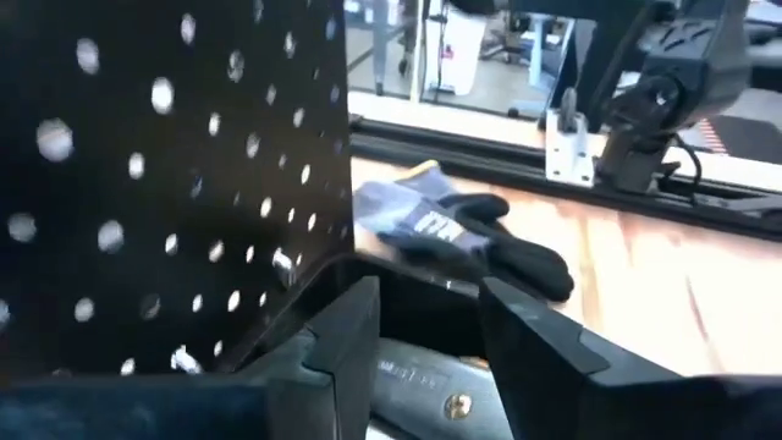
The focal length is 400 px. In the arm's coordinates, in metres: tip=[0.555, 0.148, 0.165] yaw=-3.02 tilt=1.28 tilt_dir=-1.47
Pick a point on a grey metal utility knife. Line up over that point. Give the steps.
Grey metal utility knife: pixel (435, 396)
Where the gripper would land: (416, 401)
Gap right in the picture ≈ 0.007 m
Gap up in the picture ≈ 0.001 m
Picture right, in the arm's axes = (cos(yaw), sin(yaw)) = (cos(-3.02), sin(-3.02)) = (-0.993, -0.121)
Picture up, in the arm's axes = (-sin(yaw), cos(yaw)) = (0.121, -0.993)
Move = gap right × picture right + gap up × picture up = 0.007 × (-0.993, -0.121) + 0.001 × (0.121, -0.993) = (-0.007, -0.002) m
New position = tip + move = (0.555, 0.148) + (-0.007, -0.002) = (0.548, 0.146) m
Length of the move = √((-0.007)² + (-0.002)²) = 0.007 m
Lined up to begin with (within 0.02 m)? 0.007 < 0.02, so yes
